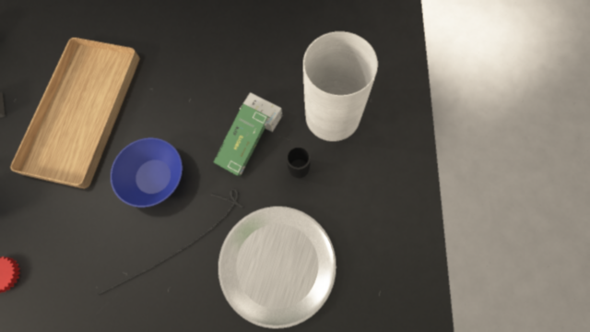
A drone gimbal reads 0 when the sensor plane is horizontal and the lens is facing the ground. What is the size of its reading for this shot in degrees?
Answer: About 18°
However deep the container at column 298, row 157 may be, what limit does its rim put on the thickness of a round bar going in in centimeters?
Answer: About 3.2 centimetres
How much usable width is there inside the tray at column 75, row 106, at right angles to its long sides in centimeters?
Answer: About 12.4 centimetres
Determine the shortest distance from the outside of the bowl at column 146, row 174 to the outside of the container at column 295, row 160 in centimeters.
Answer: About 16.6 centimetres
